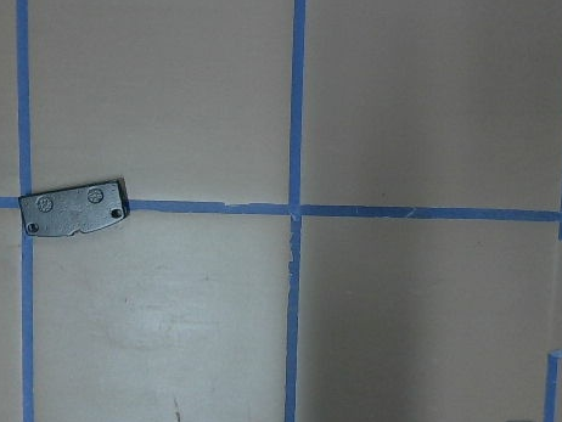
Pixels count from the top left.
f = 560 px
Q: Can you tell how far pixel x=411, y=159 is from the camera?
A: The camera is 50.3cm from pixel x=411, y=159.
Q: Please give distance of pixel x=411, y=159 from pixel x=215, y=321.
A: About 22.9cm.
Q: From where this photo was taken, how far away is pixel x=84, y=287?
A: Estimated at 50.9cm.
